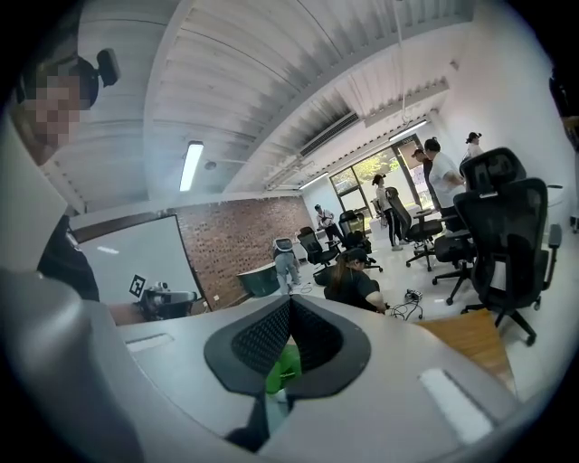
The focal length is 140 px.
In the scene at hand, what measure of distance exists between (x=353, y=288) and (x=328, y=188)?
4.546 metres

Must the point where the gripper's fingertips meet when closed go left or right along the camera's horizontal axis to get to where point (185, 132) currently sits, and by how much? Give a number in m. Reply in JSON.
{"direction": "left", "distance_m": 1.449}

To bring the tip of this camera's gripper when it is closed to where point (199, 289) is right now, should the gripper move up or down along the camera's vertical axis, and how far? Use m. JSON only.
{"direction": "down", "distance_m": 0.528}

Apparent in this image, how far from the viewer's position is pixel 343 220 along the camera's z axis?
2361 millimetres

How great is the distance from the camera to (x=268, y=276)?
2898 millimetres

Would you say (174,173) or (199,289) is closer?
(199,289)

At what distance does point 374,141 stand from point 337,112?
237.5 centimetres

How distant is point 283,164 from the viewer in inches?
133.89

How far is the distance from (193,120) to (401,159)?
17.659 ft

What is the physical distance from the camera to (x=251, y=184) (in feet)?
12.656

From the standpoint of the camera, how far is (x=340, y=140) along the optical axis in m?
2.500

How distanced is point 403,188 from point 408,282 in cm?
373.5

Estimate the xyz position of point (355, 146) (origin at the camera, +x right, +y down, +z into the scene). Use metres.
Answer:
(1.985, -2.647, 3.724)

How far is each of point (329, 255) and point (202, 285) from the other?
8.561ft

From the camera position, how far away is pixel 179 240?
1121 mm

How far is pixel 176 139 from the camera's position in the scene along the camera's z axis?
1.361m

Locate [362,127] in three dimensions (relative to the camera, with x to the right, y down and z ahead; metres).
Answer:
(1.386, -2.053, 2.159)

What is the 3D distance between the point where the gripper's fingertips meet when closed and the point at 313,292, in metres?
2.376

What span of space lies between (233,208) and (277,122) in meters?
2.335

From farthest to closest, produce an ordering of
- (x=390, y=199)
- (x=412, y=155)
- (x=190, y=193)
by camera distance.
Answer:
1. (x=412, y=155)
2. (x=190, y=193)
3. (x=390, y=199)

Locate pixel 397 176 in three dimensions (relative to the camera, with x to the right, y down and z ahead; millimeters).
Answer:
(3464, -1767, 3688)

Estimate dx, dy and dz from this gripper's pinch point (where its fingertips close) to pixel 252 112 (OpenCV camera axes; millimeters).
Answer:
(-559, -1740, 1453)

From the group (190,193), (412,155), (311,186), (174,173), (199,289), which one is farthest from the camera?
(311,186)

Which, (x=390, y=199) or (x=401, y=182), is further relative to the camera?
(x=401, y=182)

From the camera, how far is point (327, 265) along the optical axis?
8.846 feet

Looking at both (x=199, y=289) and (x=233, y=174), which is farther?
(x=233, y=174)

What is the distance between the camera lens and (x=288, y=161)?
336.3cm
